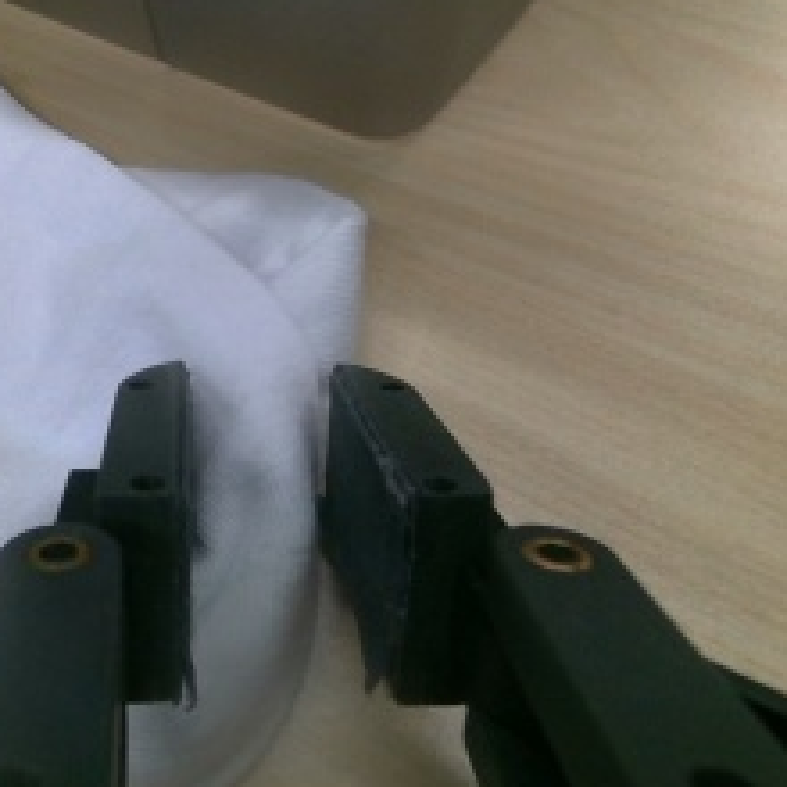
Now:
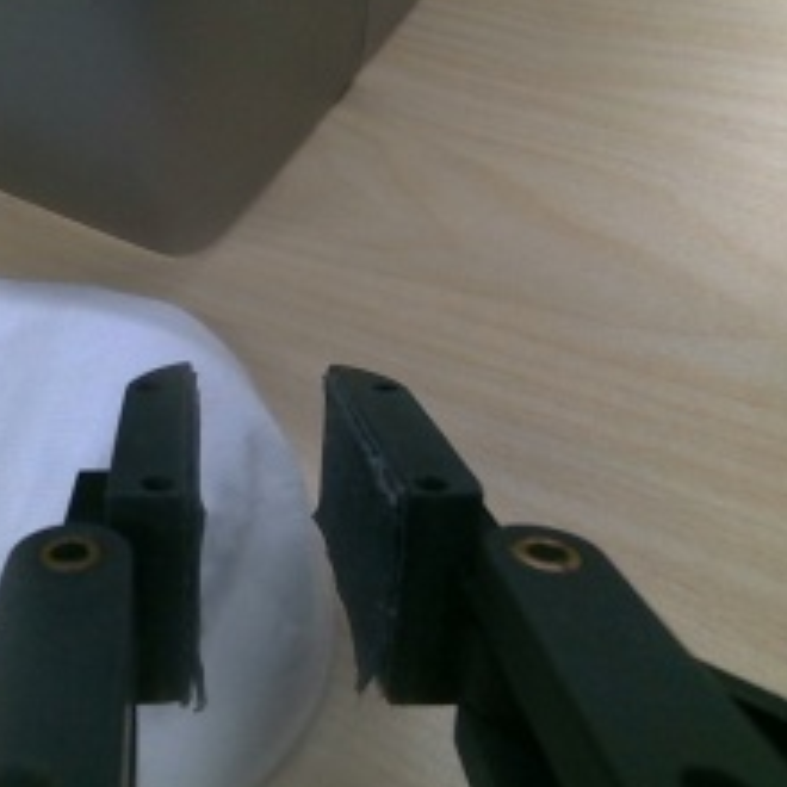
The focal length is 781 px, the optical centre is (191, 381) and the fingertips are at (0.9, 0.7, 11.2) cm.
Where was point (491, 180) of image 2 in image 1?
[747, 71]
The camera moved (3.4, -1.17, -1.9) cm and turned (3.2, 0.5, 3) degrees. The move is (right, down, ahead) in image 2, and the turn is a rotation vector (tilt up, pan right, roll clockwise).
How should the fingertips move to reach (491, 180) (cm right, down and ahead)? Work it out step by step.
In image 1: (747, 71)
Lens distortion: small
Corrected for the turn = (747, 71) rotated by (-3.2, -0.5, -3) degrees = (710, 95)
Parallax in x = 710 − 491 = 219 px
Pixels from centre = 710 − 191 = 519 px
Depth = (focal length × move right − pixels from centre × move ahead) ÷ parallax = (781 × 3.4 − 519 × (-1.9)) ÷ 219 = (2655.4 − (-986.1)) ÷ 219 = 3641.5 ÷ 219 = 16.6 cm
Right of the camera = (x − centre x) × depth ÷ focal length = (491 − 191) × 16.6 ÷ 781 = 6.4 cm
Down from the camera = (y − centre y) × depth ÷ focal length = (180 − 381) × 16.6 ÷ 781 = -4.3 cm
Offset = (right, down, depth) − fingertips = (6.4, -4.3, 16.6) − (0.9, 0.7, 11.2) = (5.5, -5.0, 5.4) cm
Would the fingertips close on that exact spot? no
